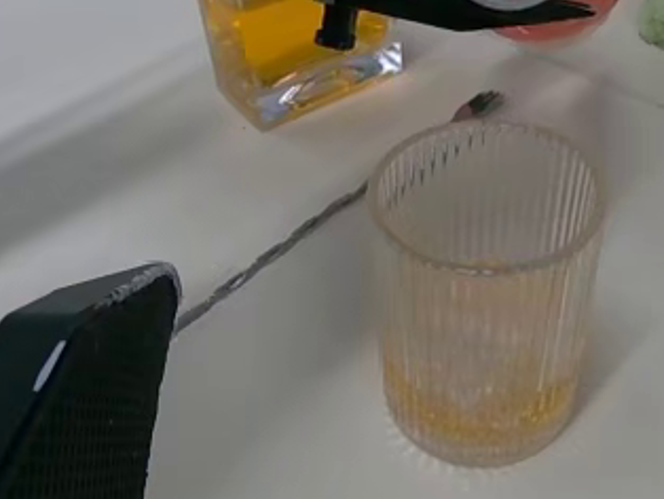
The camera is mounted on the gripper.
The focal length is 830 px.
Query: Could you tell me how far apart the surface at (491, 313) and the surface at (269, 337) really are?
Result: 12.2 centimeters
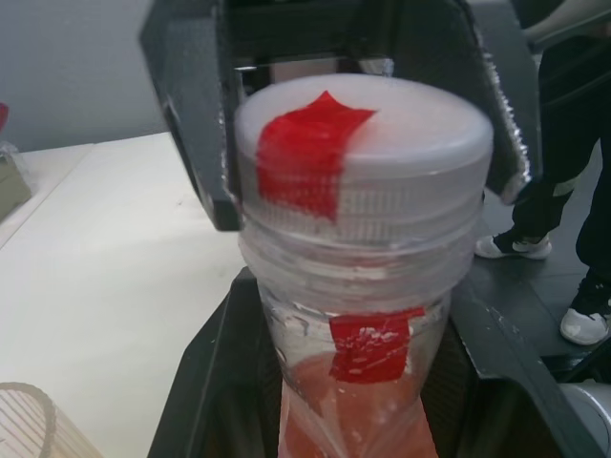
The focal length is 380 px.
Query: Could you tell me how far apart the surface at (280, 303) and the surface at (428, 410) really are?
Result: 3.7 centimeters
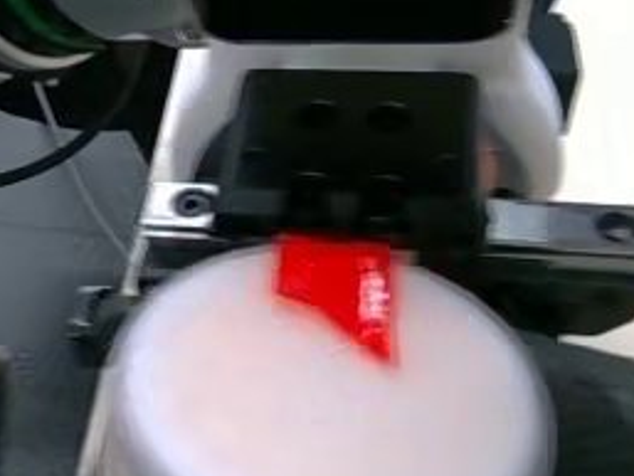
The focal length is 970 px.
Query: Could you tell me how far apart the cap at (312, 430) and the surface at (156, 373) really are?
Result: 1.4 centimeters
